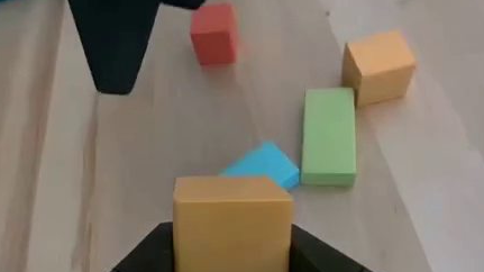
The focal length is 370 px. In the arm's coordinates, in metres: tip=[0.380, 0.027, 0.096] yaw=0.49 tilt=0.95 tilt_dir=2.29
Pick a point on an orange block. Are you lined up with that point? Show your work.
Orange block: at (233, 244)
Where the gripper would land if it went straight down: (227, 237)
Error right in the image ≈ 0.005 m
Error up in the image ≈ -0.010 m
Image right, in the arm's axes = (cos(yaw), sin(yaw)) = (cos(0.49), sin(0.49)) = (0.882, 0.471)
Image up, in the arm's axes = (-sin(yaw), cos(yaw)) = (-0.471, 0.882)
Move = error right × image right + error up × image up = 0.005 × (0.882, 0.471) + (-0.010) × (-0.471, 0.882) = (0.009, -0.006) m
Goal = tip + move = (0.380, 0.027) + (0.009, -0.006) = (0.389, 0.021) m
Distance to move = √(0.009² + (-0.006)²) = 0.011 m
Lined up (within 0.02 m)? 0.011 < 0.02, so yes
